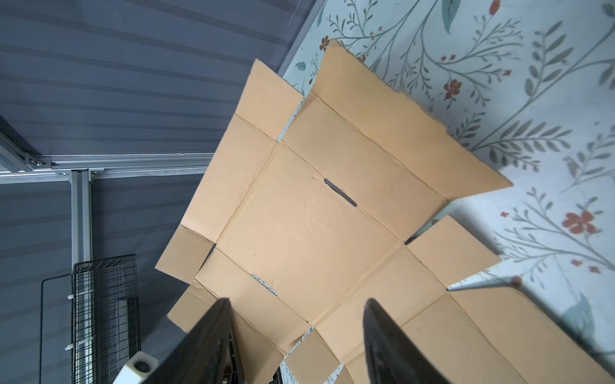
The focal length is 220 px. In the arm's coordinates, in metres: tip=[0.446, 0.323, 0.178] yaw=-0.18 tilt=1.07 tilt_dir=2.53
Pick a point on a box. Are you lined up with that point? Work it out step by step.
Box: at (306, 211)
Where the gripper would land if it went straight down: (455, 242)
Offset right in the image: about -0.103 m
Offset up in the image: about 0.016 m
Image right, in the arm's axes = (cos(yaw), sin(yaw)) = (cos(-0.18), sin(-0.18)) = (0.984, -0.179)
Image up, in the arm's axes = (-sin(yaw), cos(yaw)) = (0.179, 0.984)
Move = offset right * image right + offset up * image up = -0.103 * (0.984, -0.179) + 0.016 * (0.179, 0.984) = (-0.098, 0.034) m
Goal = tip + move = (0.446, 0.323) + (-0.098, 0.034) = (0.348, 0.357) m
Length of the move = sqrt((-0.098)^2 + 0.034^2) = 0.104 m
Lined up (within 0.02 m)? 0.104 >= 0.02, so no
